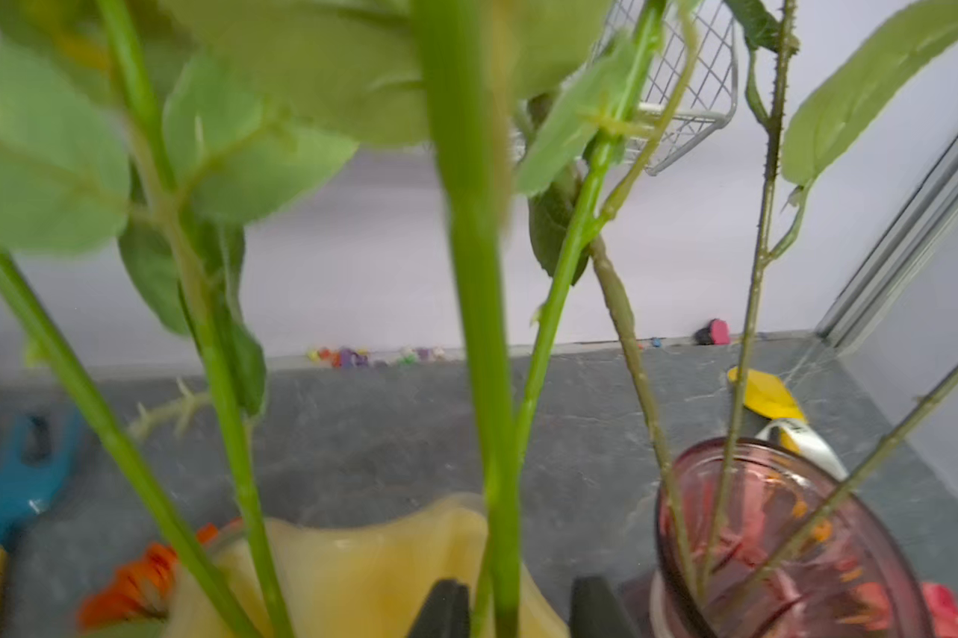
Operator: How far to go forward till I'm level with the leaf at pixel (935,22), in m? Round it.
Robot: 0.12 m.
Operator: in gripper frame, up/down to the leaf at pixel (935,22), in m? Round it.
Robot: 0.09 m up.
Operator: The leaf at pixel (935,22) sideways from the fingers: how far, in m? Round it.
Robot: 0.13 m to the right.
